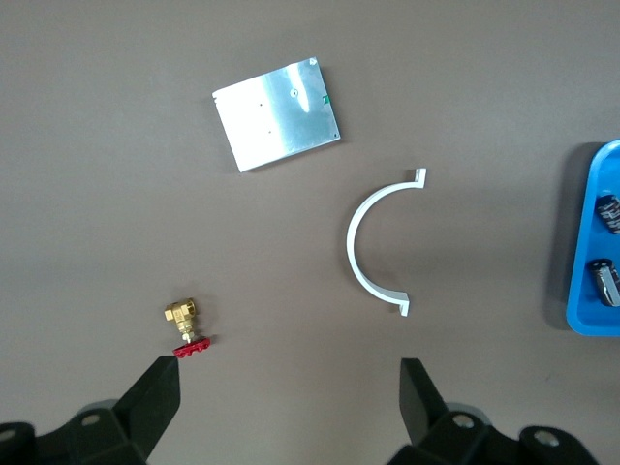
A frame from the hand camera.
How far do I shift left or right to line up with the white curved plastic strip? Looks like 12.5 centimetres right.
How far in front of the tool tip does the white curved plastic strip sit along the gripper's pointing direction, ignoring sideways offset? 34.5 centimetres ahead.
